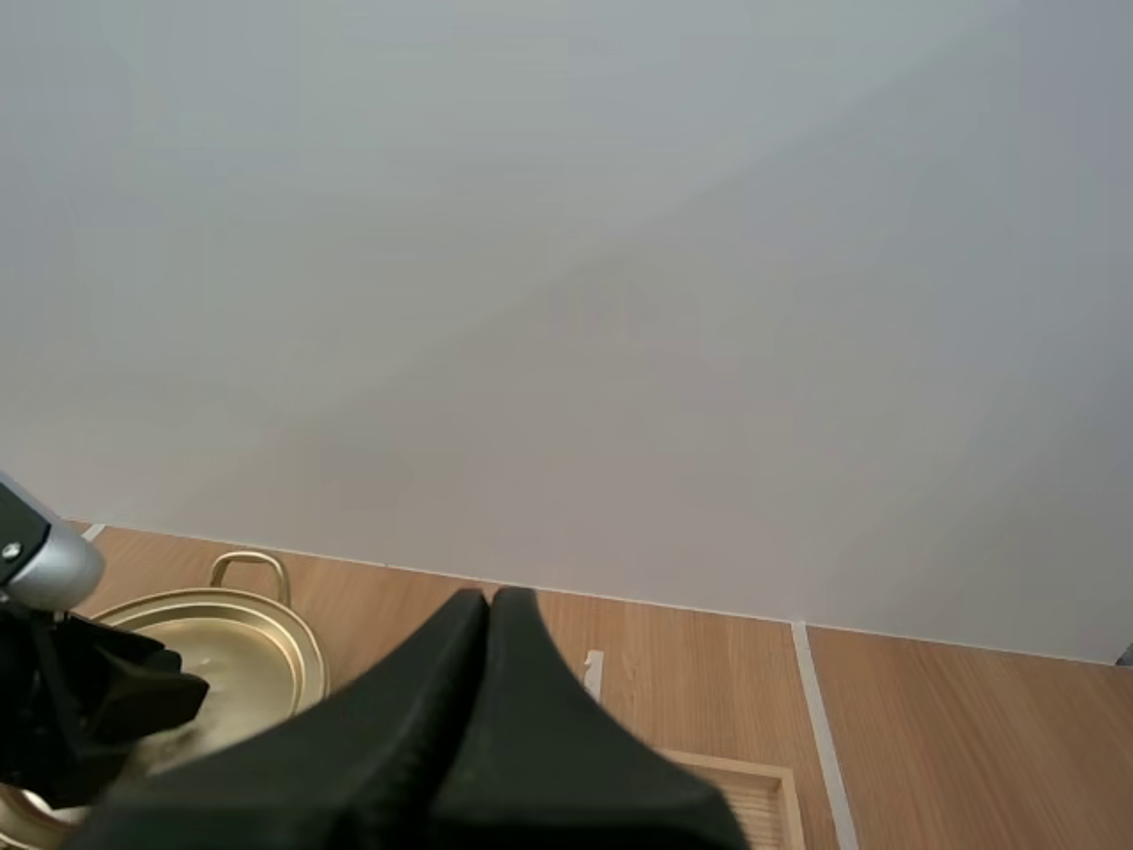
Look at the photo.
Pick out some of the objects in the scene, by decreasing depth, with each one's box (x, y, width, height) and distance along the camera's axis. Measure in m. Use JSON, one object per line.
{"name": "wooden tray", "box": [662, 751, 143, 99], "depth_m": 0.420}
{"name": "gold metal pot", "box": [0, 551, 329, 299], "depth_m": 0.415}

